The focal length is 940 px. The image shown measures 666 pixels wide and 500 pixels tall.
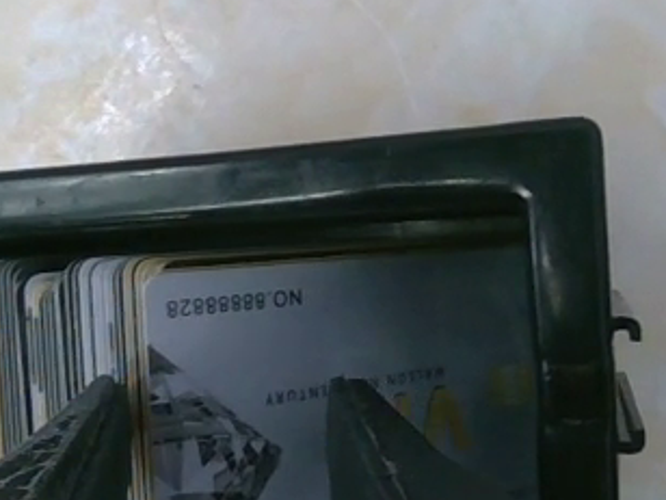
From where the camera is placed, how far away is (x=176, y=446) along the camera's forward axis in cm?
14.3

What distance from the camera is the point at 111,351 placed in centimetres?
14.8

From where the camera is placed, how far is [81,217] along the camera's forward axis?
140mm

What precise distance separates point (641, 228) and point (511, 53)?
0.147 feet

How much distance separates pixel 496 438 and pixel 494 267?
0.100 feet

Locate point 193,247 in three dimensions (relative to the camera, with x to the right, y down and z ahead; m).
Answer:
(-0.023, 0.000, 0.150)

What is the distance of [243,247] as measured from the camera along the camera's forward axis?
150 mm

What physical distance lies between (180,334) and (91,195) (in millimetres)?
25

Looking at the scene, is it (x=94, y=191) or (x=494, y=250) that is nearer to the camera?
(x=94, y=191)

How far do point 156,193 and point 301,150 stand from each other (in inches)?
0.89

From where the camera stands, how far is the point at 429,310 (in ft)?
0.529

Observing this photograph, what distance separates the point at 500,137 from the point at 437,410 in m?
0.057

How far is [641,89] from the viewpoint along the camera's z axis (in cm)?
19.4

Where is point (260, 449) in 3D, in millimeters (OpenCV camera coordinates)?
(-12, 32, 149)

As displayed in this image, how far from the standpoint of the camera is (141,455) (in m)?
0.142

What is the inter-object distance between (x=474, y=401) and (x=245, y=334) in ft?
0.146

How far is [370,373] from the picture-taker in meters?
0.157

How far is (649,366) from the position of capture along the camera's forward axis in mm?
195

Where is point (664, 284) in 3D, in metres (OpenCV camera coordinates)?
(0.066, 0.007, 0.194)
